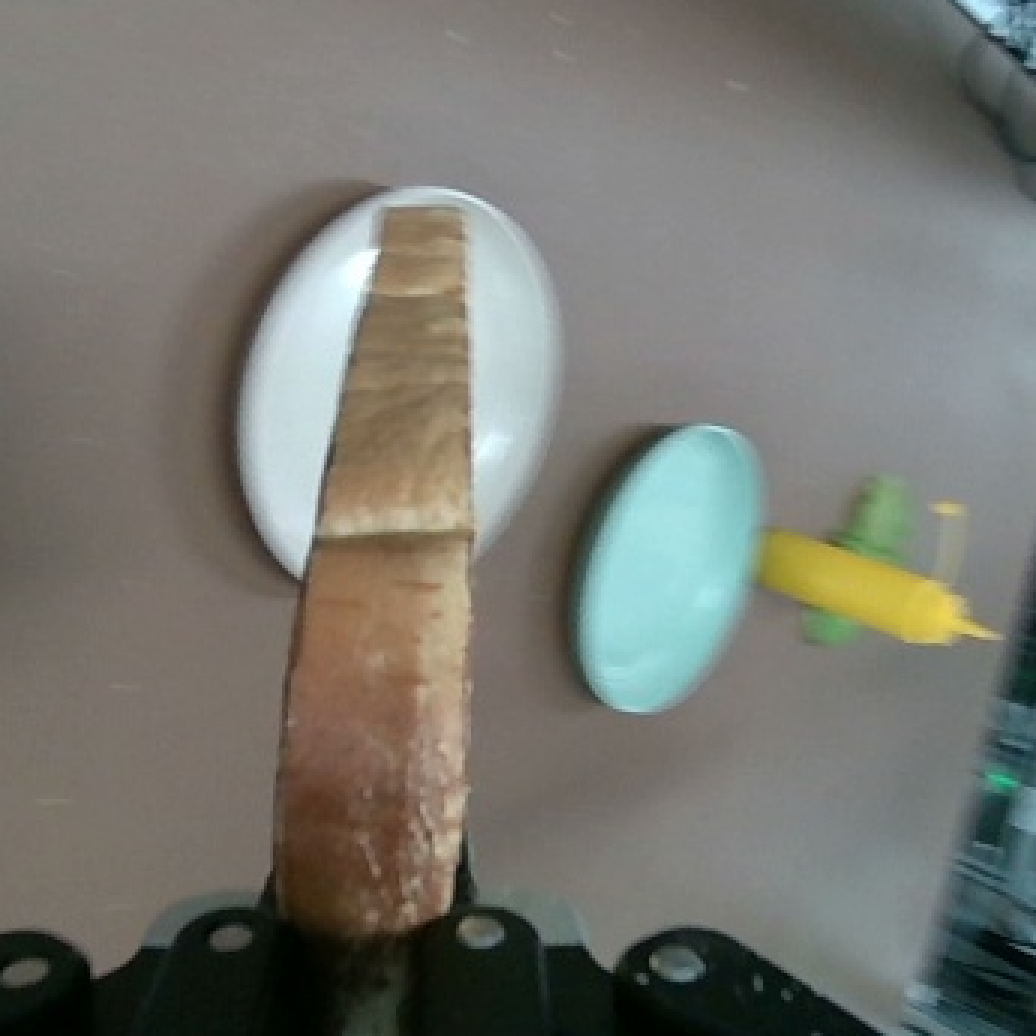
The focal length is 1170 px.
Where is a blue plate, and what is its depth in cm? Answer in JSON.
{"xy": [674, 542], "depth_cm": 79.5}
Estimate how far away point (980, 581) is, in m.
1.37
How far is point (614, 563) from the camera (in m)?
0.75
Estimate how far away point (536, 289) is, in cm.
60.0
